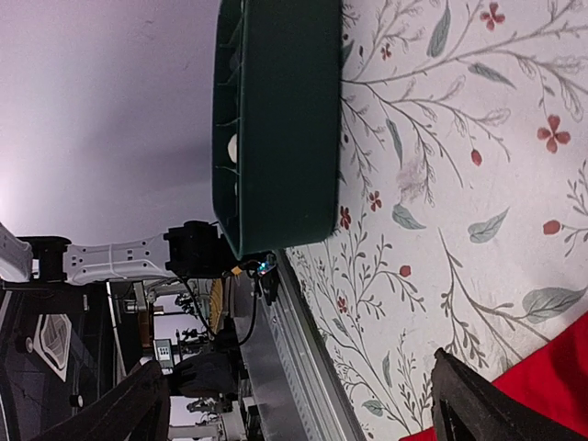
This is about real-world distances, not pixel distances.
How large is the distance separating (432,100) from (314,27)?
12.6 centimetres

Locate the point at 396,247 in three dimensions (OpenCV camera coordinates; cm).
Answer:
(6.4, 1.9, 19.2)

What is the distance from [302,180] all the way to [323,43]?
11.4 centimetres

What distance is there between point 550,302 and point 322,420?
1.010 feet

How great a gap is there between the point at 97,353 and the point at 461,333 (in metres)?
5.841

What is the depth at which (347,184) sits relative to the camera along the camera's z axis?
248 mm

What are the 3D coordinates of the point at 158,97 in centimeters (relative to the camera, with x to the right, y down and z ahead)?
(-25.4, -22.3, 51.4)

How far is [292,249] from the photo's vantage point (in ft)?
1.265

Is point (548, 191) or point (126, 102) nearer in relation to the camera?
point (548, 191)

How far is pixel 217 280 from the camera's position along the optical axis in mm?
886

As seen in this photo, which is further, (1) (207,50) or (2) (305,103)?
(1) (207,50)

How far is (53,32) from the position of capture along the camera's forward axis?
368 mm

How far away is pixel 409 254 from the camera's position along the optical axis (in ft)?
0.592

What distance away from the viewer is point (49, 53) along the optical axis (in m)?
0.386

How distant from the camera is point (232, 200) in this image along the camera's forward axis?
41.6 centimetres

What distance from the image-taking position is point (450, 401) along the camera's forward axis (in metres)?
0.079

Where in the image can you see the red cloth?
(555, 384)

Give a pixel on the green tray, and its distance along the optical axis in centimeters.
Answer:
(276, 119), 22.2 centimeters

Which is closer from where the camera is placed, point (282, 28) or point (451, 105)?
point (451, 105)
